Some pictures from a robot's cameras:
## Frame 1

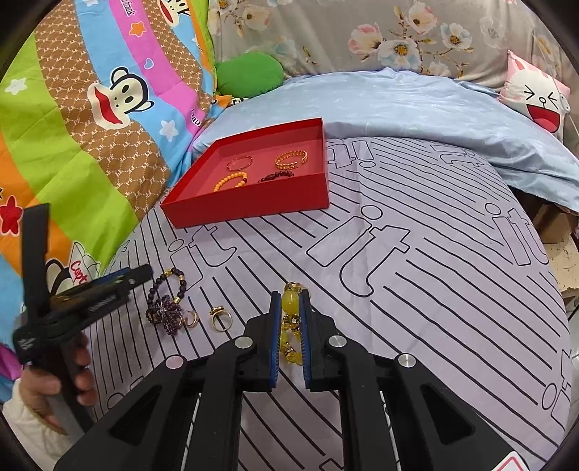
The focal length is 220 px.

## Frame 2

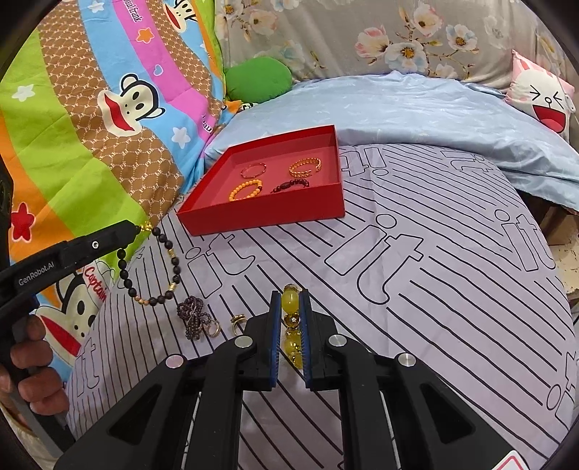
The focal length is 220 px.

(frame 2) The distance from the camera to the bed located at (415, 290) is 7.1 inches.
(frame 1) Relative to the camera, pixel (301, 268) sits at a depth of 8.6 inches.
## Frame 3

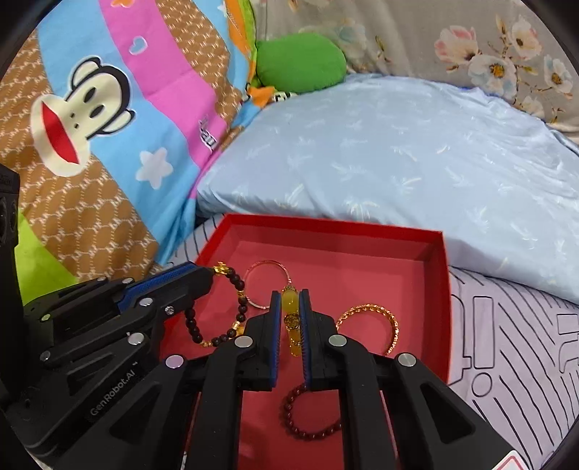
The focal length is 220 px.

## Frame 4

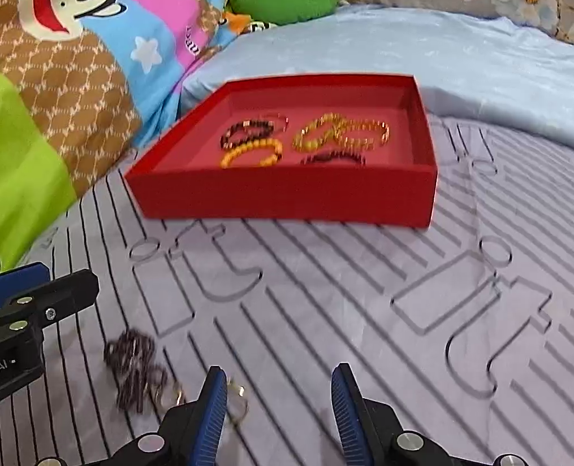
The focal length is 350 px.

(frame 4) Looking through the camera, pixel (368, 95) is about 16.0 inches away.
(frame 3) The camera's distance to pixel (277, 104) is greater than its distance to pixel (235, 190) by 10.6 inches.
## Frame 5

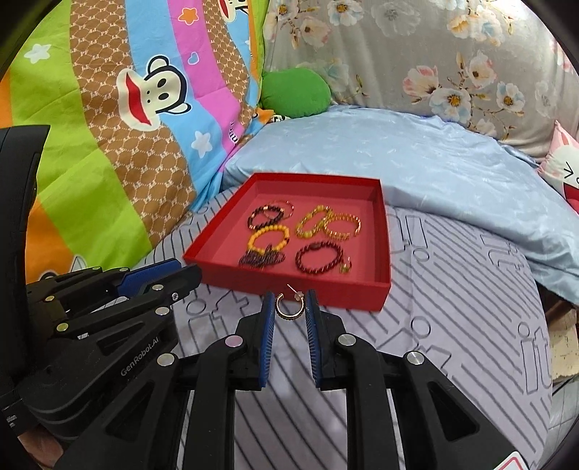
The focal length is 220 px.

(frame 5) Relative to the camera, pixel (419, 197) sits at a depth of 13.8 inches.
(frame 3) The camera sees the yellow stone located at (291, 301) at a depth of 4.7 inches.
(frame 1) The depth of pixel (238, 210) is 11.2 inches.
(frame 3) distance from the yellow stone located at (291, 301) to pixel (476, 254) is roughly 7.9 inches
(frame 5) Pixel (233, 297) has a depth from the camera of 10.4 inches.
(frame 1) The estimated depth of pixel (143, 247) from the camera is 12.3 inches.
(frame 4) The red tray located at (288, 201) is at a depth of 9.9 inches.
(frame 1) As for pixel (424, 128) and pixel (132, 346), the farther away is pixel (424, 128).
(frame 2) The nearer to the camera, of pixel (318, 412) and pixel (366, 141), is pixel (318, 412).
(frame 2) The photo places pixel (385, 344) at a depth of 6.2 inches.
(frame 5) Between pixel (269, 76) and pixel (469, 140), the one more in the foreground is pixel (469, 140).
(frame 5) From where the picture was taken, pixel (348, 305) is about 9.0 inches away.
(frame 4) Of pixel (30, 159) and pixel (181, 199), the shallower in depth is pixel (181, 199).
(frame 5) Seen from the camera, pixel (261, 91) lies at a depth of 31.8 inches.
